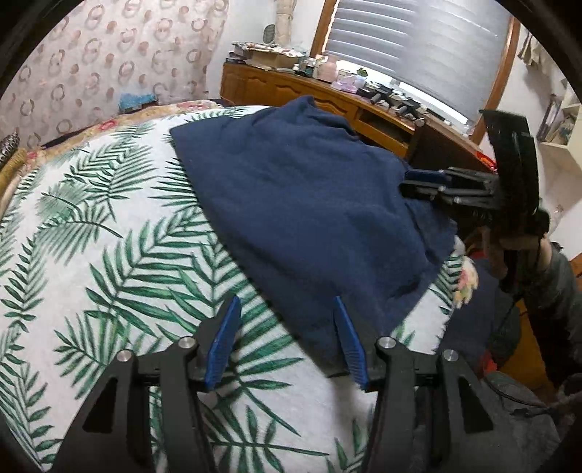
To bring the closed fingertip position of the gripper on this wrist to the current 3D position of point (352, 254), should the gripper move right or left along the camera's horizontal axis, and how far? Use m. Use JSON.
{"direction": "right", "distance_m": 0.042}

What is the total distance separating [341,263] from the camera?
13.8 cm

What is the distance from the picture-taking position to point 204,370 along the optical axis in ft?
0.210

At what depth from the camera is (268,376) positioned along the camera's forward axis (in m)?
0.114

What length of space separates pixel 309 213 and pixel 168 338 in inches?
5.11

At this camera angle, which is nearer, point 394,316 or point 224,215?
point 394,316

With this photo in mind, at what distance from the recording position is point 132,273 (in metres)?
0.131

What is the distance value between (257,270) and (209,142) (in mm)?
190

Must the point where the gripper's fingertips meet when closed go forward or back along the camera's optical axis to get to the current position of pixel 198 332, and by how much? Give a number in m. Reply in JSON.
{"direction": "back", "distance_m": 0.049}

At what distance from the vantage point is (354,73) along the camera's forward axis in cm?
125.0

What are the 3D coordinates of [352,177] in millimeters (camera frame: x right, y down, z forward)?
(70, -71, 232)

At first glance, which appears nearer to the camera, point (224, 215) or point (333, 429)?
point (333, 429)

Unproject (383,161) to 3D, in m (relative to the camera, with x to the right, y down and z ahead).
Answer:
(0.117, -0.101, 0.249)

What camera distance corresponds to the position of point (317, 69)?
1.376m

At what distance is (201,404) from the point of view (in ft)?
0.303

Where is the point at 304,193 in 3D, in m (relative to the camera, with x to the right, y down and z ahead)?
(0.014, -0.043, 0.199)

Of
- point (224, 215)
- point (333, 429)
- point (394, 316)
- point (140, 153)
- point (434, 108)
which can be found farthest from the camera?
point (434, 108)

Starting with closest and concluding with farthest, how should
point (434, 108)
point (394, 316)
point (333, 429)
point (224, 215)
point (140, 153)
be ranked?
point (333, 429) → point (394, 316) → point (224, 215) → point (140, 153) → point (434, 108)

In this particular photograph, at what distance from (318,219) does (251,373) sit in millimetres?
112

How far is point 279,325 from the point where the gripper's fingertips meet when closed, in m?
0.021

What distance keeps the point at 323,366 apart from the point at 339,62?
6.231 feet

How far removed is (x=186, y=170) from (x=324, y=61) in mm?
1764

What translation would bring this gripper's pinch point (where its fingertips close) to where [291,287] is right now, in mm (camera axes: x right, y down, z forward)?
(2, -7, 7)

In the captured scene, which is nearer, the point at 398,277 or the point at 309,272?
the point at 309,272

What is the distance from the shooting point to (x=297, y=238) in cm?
15.2

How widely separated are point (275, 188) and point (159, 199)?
111 mm

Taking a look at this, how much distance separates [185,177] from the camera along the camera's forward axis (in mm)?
211
